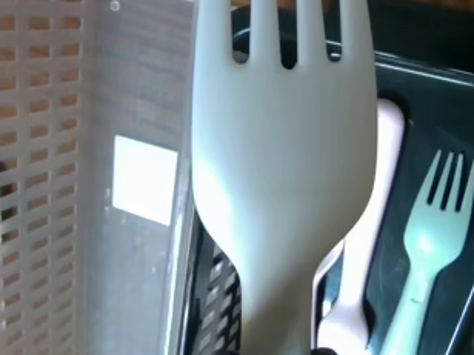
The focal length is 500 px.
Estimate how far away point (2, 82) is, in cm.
21.9
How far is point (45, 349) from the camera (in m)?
0.311
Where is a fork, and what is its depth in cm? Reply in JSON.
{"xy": [283, 128], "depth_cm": 9.3}
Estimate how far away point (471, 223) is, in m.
0.226
